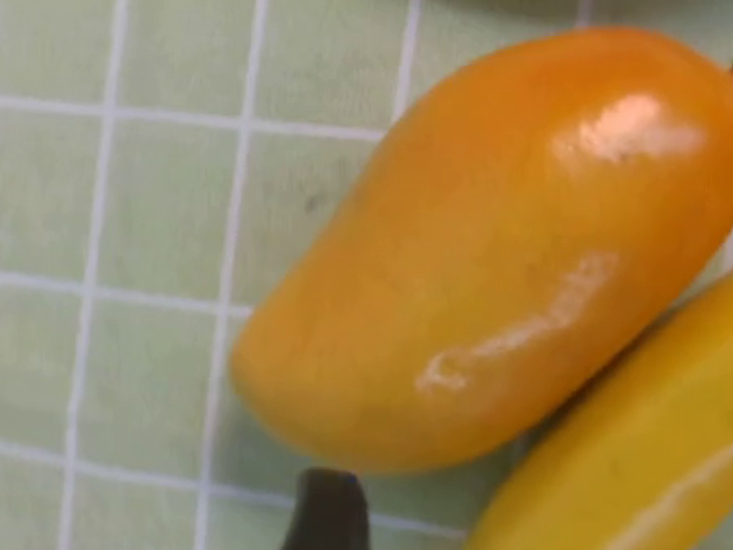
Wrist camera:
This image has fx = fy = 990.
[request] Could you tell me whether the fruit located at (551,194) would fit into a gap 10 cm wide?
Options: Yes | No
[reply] Yes
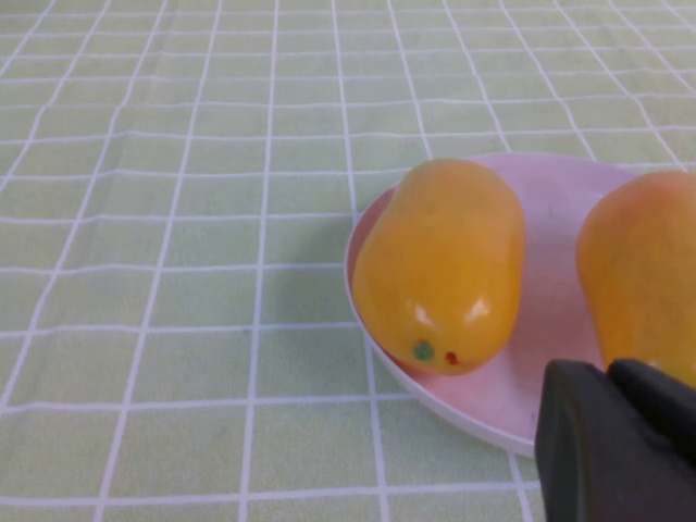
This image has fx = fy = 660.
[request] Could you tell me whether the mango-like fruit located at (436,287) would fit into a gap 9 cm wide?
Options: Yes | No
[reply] Yes
